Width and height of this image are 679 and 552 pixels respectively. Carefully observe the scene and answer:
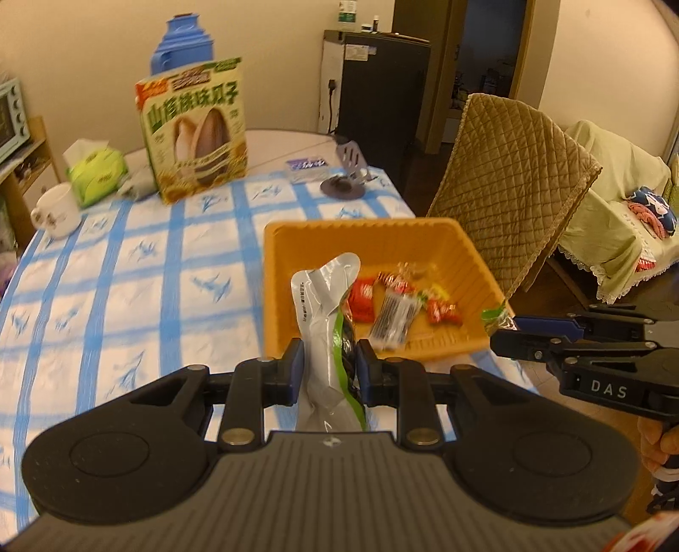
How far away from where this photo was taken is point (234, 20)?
33.33 inches

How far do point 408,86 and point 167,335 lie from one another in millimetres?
996

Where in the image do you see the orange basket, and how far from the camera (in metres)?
(361, 229), 0.422 metres

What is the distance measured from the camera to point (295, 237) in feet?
1.353

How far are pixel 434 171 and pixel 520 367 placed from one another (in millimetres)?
2418

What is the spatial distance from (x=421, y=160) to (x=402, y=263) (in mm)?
2469

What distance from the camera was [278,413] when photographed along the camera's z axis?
0.955 feet

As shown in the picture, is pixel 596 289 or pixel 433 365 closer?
pixel 433 365

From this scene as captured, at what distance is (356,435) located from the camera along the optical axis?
0.061 m

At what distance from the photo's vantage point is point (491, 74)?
10.668ft

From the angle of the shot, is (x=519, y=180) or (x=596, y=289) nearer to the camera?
(x=519, y=180)

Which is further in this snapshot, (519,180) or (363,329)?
(519,180)

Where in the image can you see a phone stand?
[346, 178]

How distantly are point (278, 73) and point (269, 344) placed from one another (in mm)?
1135

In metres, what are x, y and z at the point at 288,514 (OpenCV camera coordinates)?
(-0.007, 0.040, 0.040)

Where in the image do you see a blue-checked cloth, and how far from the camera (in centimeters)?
(127,276), 40.5 centimeters

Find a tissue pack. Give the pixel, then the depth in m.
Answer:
[96, 169], 0.520 m

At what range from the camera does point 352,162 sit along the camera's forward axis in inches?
21.86

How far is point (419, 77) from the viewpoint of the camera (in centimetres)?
89.1

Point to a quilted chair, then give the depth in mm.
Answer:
(509, 204), 730 mm

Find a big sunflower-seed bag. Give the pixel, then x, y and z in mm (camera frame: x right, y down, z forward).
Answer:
(195, 136), at (-242, -237, 495)

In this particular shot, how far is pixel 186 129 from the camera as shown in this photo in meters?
0.474

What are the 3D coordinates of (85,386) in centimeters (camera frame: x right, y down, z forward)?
(-29.2, 14.0, 27.3)
